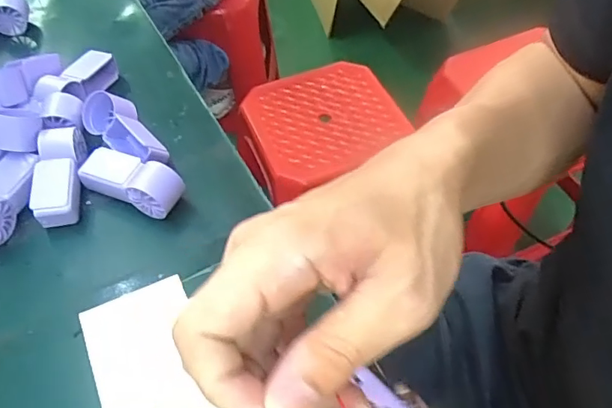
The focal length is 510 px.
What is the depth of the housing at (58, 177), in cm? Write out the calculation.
Edges: (65, 127), (53, 227)
True size ≈ 8.8 cm
Apparent size = √((65 - 53)² + (227 - 127)²) = 101 px
Depth = focal length · true size / apparent size = 510 · 8.8 / 101 = 44.4 cm
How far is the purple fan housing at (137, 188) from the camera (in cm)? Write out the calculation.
Edges: (87, 158), (179, 200)
True size ≈ 8.7 cm
Apparent size = √((179 - 87)² + (200 - 158)²) = 101 px
Depth = focal length · true size / apparent size = 510 · 8.7 / 101 = 43.9 cm
